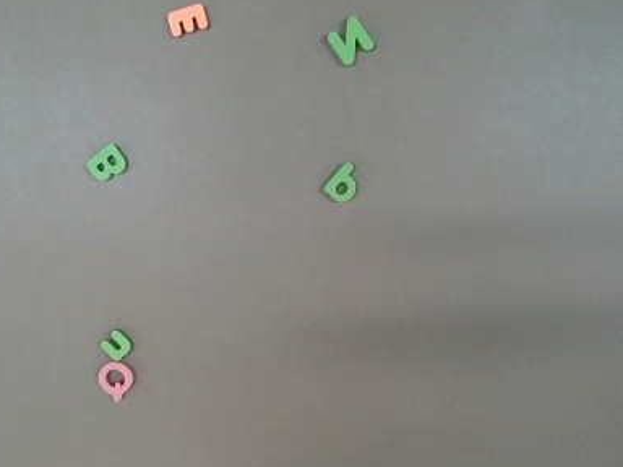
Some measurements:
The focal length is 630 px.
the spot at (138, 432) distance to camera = 582 mm.
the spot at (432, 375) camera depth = 603 mm.
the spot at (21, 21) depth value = 542 mm.
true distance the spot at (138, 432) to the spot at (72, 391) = 75 mm.
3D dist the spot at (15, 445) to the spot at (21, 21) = 394 mm.
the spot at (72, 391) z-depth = 573 mm.
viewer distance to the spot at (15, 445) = 573 mm.
